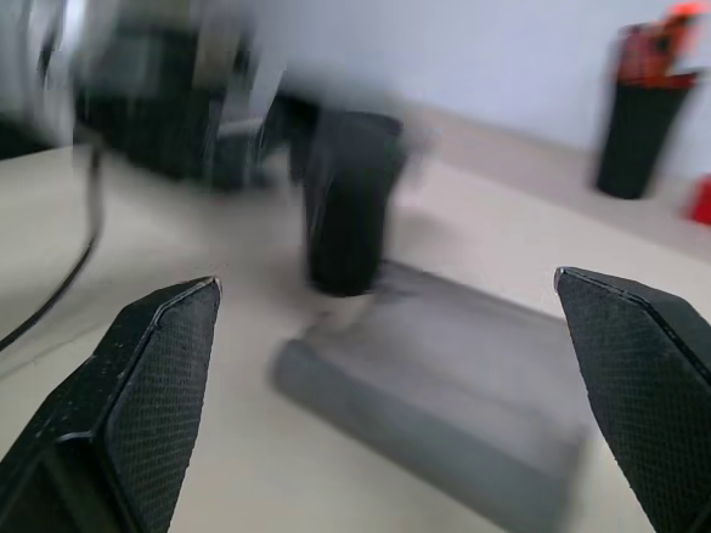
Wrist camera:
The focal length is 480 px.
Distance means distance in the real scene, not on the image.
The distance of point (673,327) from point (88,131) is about 193 mm.
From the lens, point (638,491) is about 74 mm away.
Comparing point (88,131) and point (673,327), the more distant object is point (88,131).
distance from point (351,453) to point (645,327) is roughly 182 mm
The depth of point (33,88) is 182 mm.
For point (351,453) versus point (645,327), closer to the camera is point (645,327).
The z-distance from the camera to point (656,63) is 461 mm.
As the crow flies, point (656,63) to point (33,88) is 513 mm.
